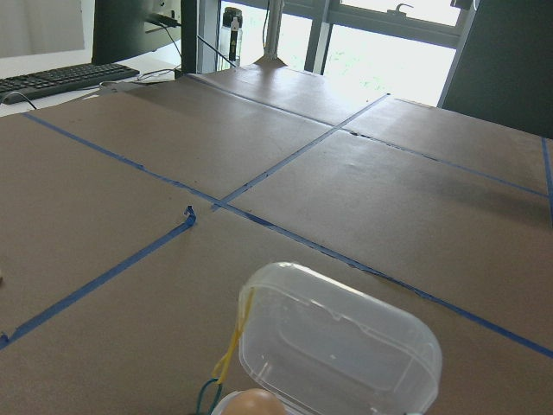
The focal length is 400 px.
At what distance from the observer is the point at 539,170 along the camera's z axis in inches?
31.31

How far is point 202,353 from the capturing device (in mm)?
348

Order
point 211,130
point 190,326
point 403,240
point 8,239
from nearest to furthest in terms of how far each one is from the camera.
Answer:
1. point 190,326
2. point 8,239
3. point 403,240
4. point 211,130

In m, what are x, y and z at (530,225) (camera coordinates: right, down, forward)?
(0.387, 0.023, 0.610)

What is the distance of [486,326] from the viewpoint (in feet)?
1.470

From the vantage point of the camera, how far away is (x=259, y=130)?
29.16 inches

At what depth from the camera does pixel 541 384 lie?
1.347ft

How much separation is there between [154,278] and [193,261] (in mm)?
45

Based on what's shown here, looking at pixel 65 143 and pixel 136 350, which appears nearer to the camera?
pixel 136 350

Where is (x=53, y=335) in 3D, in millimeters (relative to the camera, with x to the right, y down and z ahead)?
(-181, 101, 324)

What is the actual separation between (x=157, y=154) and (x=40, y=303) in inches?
12.35

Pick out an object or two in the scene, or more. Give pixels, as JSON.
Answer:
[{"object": "lid", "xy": [338, 350]}]

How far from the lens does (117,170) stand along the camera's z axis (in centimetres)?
53.4

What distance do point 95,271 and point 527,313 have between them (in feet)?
1.597

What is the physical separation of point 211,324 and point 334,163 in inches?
15.13

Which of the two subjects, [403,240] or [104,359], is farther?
[403,240]

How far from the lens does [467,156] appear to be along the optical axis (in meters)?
0.791

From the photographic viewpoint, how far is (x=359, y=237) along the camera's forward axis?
0.508 meters
